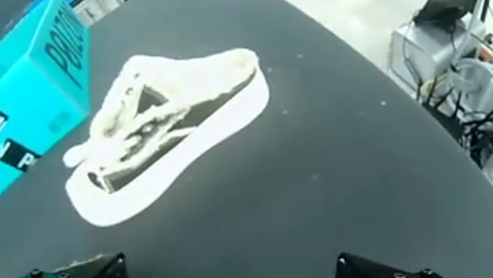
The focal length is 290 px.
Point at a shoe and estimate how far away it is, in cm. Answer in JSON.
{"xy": [168, 109], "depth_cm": 23.4}
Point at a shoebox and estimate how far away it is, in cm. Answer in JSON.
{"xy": [26, 98], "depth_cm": 35.6}
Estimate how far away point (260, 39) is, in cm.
38.9
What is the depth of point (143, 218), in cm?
30.4
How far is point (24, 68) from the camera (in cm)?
32.3
